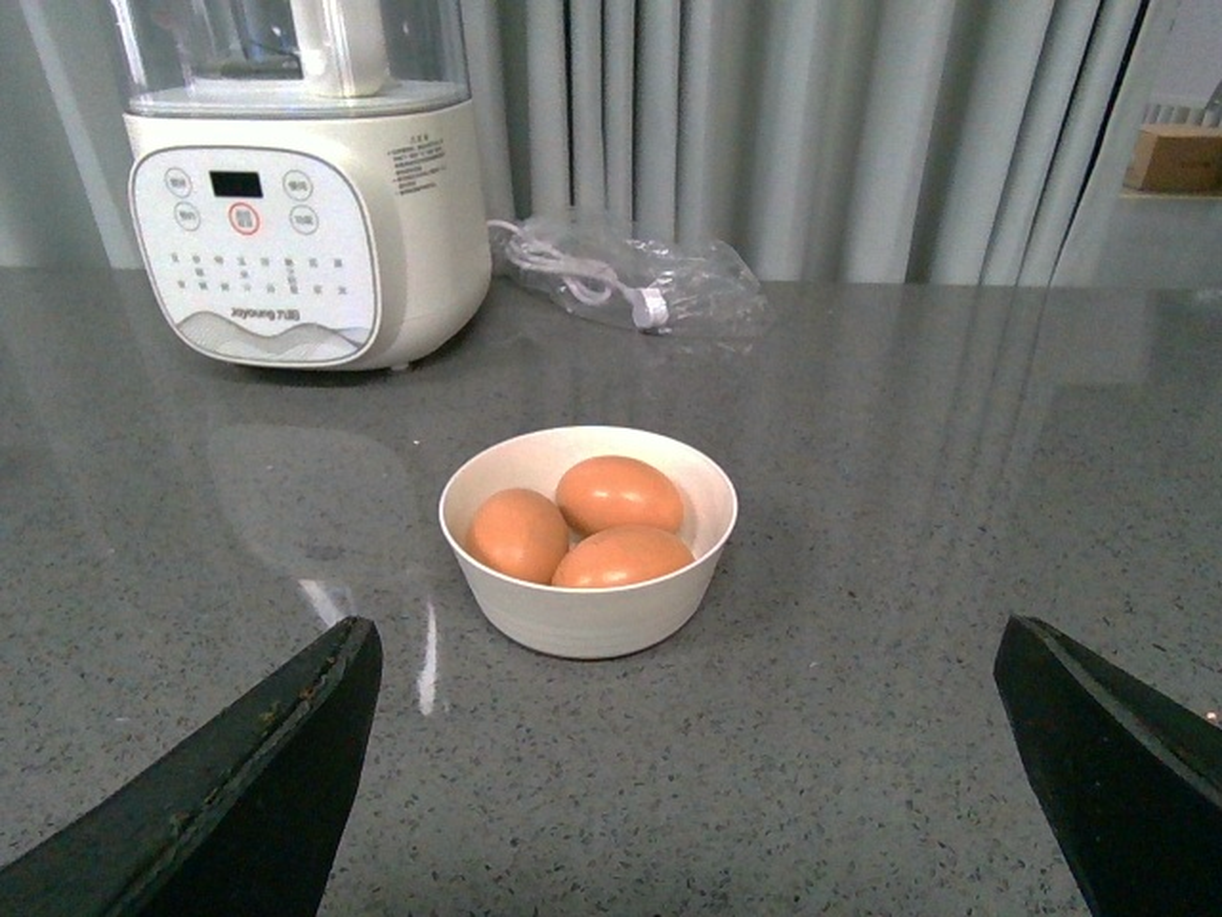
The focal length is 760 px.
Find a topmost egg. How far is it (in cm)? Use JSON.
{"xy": [615, 493], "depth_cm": 32.7}
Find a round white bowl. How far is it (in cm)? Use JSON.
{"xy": [589, 621], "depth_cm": 27.2}
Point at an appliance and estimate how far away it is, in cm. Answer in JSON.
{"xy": [308, 201], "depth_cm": 43.2}
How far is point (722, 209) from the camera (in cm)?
70.0
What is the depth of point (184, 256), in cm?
45.7
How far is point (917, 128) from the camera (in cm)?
64.6
